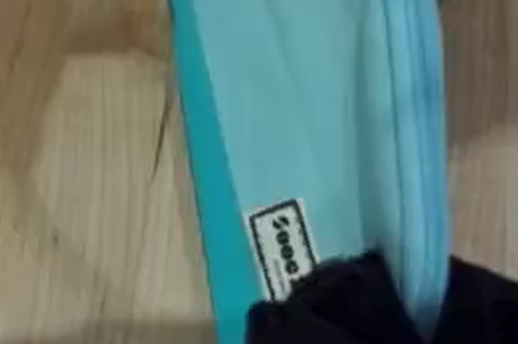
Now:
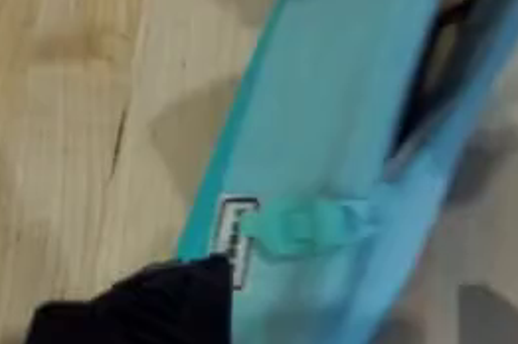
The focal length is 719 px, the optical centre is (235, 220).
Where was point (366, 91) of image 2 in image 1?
moved
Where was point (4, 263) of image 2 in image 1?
[40, 269]
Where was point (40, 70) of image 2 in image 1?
[76, 61]
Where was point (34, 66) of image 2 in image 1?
[70, 57]
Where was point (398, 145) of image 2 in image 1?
moved
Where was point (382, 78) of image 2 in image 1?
moved
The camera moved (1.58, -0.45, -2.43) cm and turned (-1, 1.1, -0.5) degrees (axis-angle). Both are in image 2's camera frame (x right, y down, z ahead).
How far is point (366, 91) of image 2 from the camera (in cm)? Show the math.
Same point in image 1: it moved, so can't triangulate
Depth by eye ≈ 21.6 cm
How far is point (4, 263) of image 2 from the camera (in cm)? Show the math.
Same point in image 1: (40, 269)
Lens distortion: small
With the camera's turn undone = (40, 269) rotated by (1, -1.1, 0.5) degrees = (25, 255)
Disparity in x = 25 - 4 = 21 px
Pixels from centre = 25 - 235 = -210 px
Depth = (focal length · move right - pixels from centre · move ahead) / disparity = (719 · 1.58 - (-210) · (-2.43)) / 21 = (1136.02 - 510.3) / 21 = 625.72 / 21 = 29.8 cm
